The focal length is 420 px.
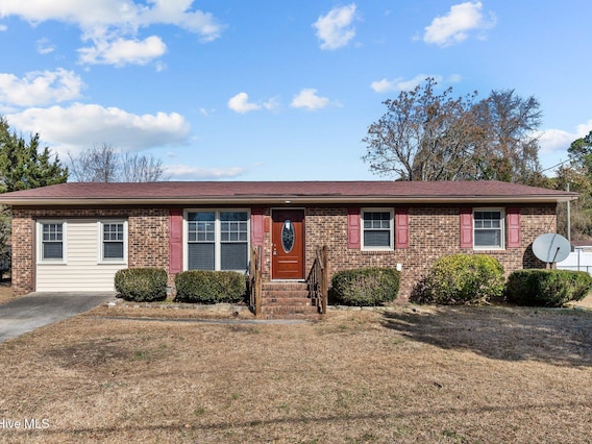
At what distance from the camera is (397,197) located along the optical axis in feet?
36.5

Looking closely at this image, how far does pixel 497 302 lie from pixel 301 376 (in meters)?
8.06

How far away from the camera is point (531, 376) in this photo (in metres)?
5.26

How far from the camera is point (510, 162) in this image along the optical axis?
28477 mm

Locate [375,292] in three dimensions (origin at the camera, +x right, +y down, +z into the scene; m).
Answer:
(1.94, 1.72, 10.17)

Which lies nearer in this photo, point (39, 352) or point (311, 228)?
point (39, 352)

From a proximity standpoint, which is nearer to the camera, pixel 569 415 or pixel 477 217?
pixel 569 415

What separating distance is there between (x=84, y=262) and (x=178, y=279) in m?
3.11

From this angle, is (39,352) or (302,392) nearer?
(302,392)

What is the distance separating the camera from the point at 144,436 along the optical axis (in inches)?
141

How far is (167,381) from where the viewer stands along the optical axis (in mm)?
4926

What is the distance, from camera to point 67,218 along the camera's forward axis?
37.1 feet

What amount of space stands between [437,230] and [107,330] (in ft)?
28.2

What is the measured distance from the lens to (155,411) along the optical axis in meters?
4.08

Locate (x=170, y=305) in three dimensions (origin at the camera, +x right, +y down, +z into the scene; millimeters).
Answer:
(-3002, 2004, 9846)

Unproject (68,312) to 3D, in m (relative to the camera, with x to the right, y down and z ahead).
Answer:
(-5.10, 2.02, 9.18)

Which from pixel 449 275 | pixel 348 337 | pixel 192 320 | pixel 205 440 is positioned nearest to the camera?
pixel 205 440

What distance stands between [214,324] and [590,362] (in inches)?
247

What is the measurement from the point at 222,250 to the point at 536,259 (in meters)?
8.70

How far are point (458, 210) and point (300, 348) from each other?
23.4ft

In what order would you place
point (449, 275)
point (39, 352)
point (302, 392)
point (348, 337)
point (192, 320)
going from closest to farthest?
1. point (302, 392)
2. point (39, 352)
3. point (348, 337)
4. point (192, 320)
5. point (449, 275)

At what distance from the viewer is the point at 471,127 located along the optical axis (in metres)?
26.9

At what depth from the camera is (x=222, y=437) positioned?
3593 millimetres
